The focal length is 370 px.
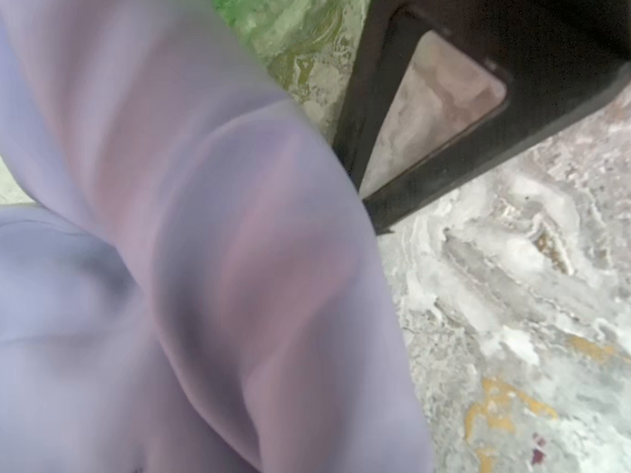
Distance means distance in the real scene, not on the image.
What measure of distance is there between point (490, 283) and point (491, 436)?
0.04 metres

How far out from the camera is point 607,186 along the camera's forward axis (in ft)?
0.35

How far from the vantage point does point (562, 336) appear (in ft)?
0.32

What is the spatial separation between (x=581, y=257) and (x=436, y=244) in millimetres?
41

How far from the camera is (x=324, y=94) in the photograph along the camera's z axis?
0.518ft

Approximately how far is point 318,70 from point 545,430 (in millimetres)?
146

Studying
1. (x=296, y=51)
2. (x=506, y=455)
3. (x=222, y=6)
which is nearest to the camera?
(x=506, y=455)

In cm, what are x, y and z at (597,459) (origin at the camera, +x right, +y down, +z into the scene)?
(7.2, 5.3, 8.6)

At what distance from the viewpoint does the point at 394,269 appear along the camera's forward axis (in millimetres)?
122

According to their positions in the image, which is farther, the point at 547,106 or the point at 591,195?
the point at 591,195

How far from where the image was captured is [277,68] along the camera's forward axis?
0.568 ft

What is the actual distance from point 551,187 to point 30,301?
0.19 m

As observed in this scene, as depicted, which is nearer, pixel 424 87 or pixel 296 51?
pixel 424 87

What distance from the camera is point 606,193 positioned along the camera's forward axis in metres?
0.11

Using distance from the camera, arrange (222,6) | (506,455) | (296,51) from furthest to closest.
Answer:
(222,6), (296,51), (506,455)

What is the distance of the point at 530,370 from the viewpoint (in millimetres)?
98

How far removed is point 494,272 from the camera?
111 mm

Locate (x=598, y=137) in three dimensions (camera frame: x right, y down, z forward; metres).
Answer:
(0.089, -0.029, 0.113)

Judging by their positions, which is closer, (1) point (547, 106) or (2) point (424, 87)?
(1) point (547, 106)

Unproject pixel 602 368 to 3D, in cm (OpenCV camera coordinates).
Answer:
(7.7, 3.3, 9.3)

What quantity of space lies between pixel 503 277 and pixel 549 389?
3.2cm

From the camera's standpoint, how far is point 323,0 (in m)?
0.18
